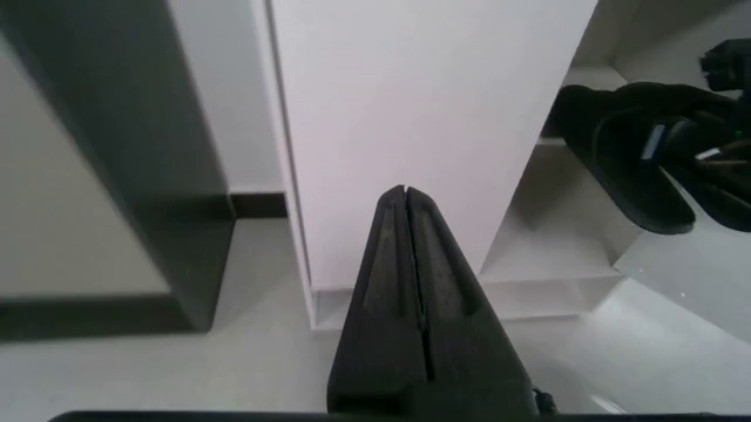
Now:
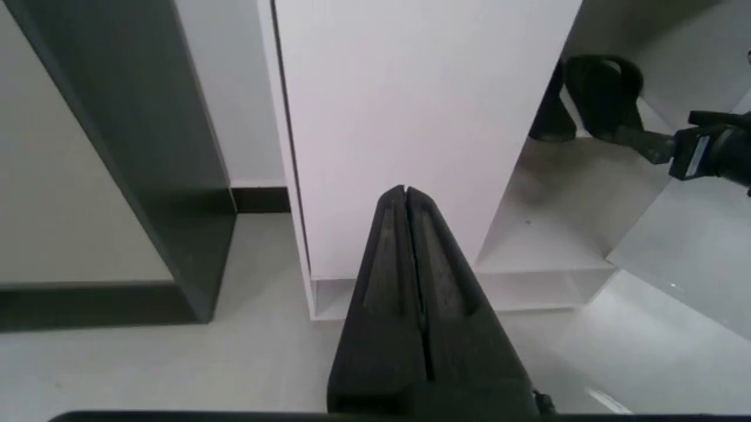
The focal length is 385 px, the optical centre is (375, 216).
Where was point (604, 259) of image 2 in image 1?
[612, 267]
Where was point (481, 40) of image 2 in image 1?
[493, 47]
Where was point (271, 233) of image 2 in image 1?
[270, 239]
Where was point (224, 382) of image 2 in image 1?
[223, 395]
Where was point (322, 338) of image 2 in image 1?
[321, 348]
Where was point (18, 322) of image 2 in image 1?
[8, 334]
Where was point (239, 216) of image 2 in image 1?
[238, 222]
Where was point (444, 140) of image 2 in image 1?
[452, 148]
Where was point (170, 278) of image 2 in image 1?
[166, 289]
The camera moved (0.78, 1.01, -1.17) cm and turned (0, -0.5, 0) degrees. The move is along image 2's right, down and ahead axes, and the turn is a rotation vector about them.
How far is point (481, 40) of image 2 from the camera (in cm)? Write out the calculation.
Match in image 1: (493, 47)
Lens distortion: small
Corrected for the turn = (493, 47) rotated by (0, 0.5, 0) degrees = (497, 47)
Parallax in x = 497 - 481 = 16 px
Pixels from centre = 497 - 375 = 122 px
Depth = (focal length * move right - pixels from centre * move ahead) / parallax = (385 * 0.78 - 122 * (-1.17)) / 16 = (300.3 - (-142.74)) / 16 = 443.04 / 16 = 27.7 cm
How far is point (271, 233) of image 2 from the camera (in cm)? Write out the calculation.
Match in image 1: (270, 239)
Lens distortion: small
Corrected for the turn = (270, 239) rotated by (0, 0.5, 0) degrees = (274, 239)
Parallax in y = 239 - 233 = 6 px, too small to triangulate
Depth by eye: about 64.2 cm
